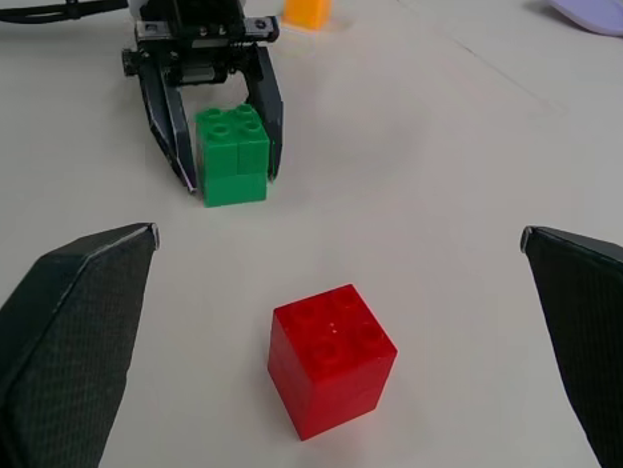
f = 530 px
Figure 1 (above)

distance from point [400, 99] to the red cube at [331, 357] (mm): 239
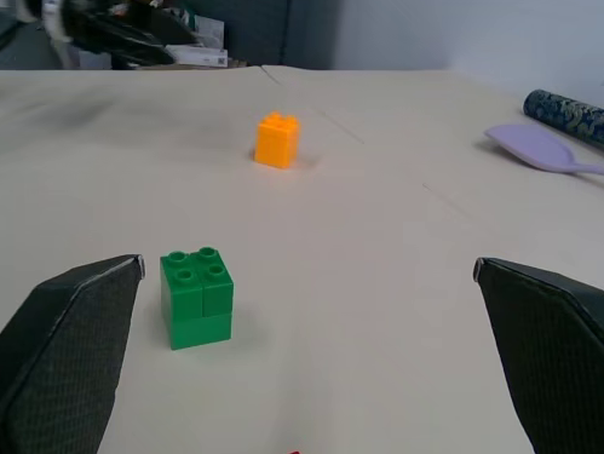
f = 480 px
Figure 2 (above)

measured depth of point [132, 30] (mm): 366
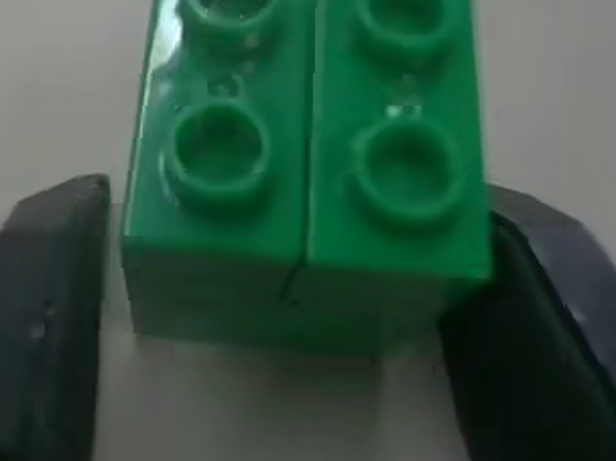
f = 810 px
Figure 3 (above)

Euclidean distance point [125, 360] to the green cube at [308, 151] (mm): 36
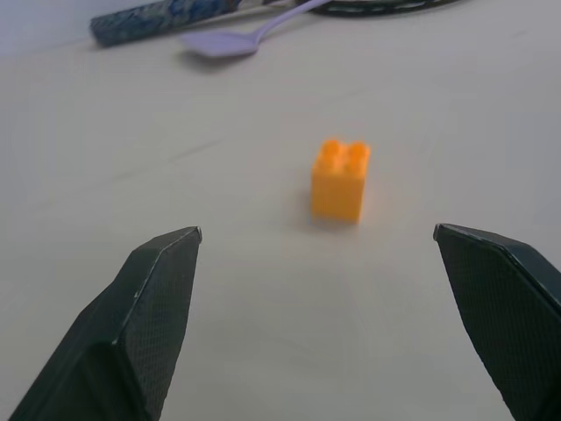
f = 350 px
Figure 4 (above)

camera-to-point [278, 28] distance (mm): 465
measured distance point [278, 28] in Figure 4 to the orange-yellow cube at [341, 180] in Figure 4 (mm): 371
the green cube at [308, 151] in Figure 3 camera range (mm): 77
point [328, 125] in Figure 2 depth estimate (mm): 551
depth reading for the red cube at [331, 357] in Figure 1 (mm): 161
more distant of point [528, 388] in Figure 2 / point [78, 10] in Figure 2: point [78, 10] in Figure 2
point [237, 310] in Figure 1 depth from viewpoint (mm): 213
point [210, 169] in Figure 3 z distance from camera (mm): 75
